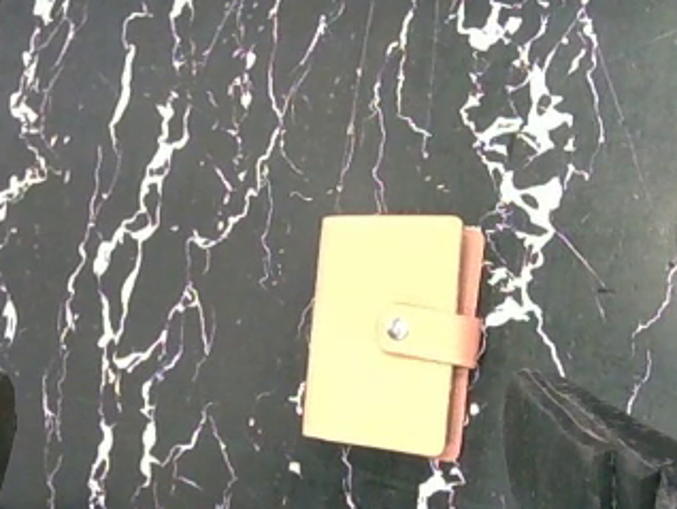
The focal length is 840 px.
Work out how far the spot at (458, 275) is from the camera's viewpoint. 36.4 cm.
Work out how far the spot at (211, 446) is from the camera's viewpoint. 43.8 cm.
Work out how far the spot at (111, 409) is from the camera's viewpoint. 47.7 cm.
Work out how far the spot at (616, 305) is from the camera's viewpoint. 34.8 cm.
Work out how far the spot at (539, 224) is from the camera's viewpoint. 36.8 cm.
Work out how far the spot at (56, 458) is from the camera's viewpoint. 49.3 cm.
